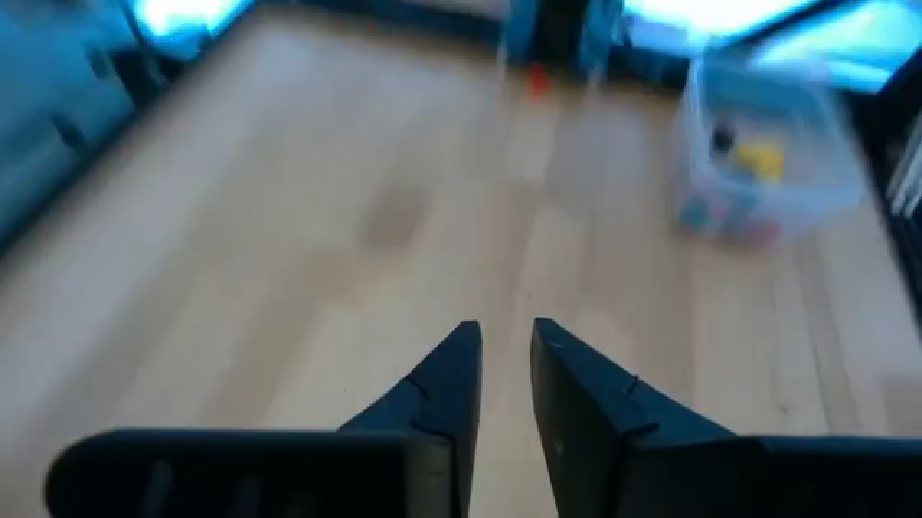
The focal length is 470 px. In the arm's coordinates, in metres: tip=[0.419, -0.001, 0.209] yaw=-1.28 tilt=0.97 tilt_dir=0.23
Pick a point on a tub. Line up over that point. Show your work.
Tub: pixel (762, 151)
Spot straight below the gripper: (454, 497)
Offset right in the picture ≈ 0.275 m
Offset up in the picture ≈ 0.281 m
Picture right, in the arm's axes = (cos(yaw), sin(yaw)) = (cos(-1.28), sin(-1.28)) = (0.287, -0.958)
Picture up, in the arm's axes = (-sin(yaw), cos(yaw)) = (0.958, 0.287)
Move = offset right × picture right + offset up × picture up = 0.275 × (0.287, -0.958) + 0.281 × (0.958, 0.287) = (0.348, -0.183) m
New position = tip + move = (0.419, -0.001) + (0.348, -0.183) = (0.767, -0.184) m
Distance to move = √(0.348² + (-0.183)²) = 0.393 m
Lined up to begin with (within 0.02 m)? 0.393 ≥ 0.02, so no
